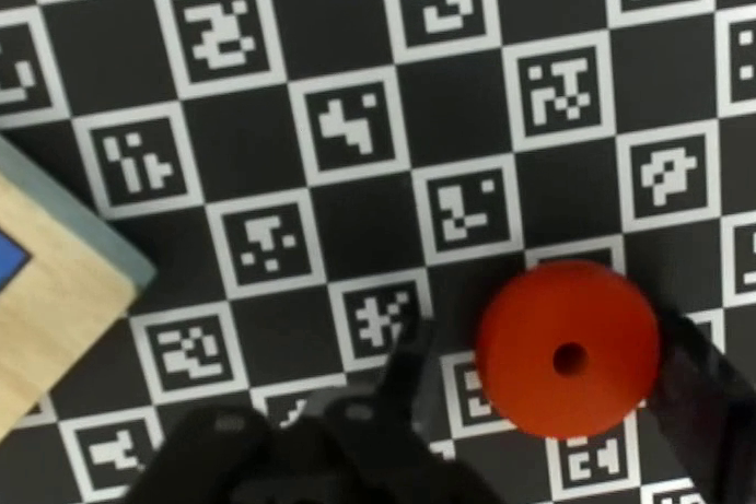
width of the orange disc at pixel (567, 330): 3.4cm
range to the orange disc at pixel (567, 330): 14.8cm
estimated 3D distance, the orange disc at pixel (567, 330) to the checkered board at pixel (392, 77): 5.7cm
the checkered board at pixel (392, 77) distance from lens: 14.8cm
